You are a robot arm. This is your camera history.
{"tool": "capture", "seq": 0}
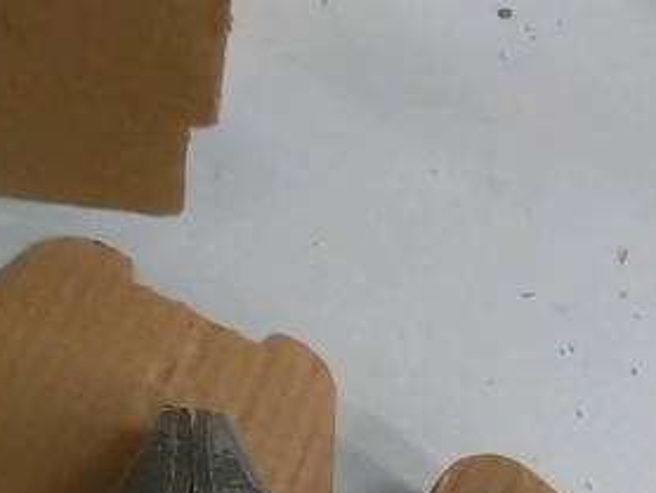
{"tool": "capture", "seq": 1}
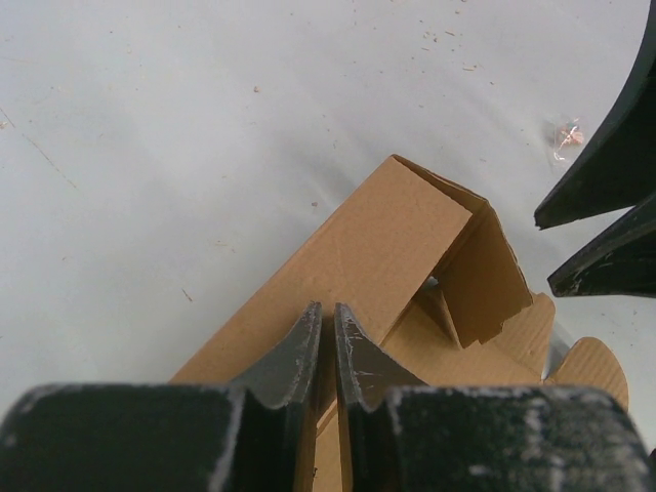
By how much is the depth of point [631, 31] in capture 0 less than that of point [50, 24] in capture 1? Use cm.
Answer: 10.4 cm
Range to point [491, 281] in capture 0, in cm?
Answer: 18.5 cm
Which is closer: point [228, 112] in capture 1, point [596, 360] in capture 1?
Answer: Point [596, 360] in capture 1
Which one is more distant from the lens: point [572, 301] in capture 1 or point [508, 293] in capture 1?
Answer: Point [572, 301] in capture 1
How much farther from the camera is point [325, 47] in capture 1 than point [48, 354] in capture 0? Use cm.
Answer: 20.6 cm
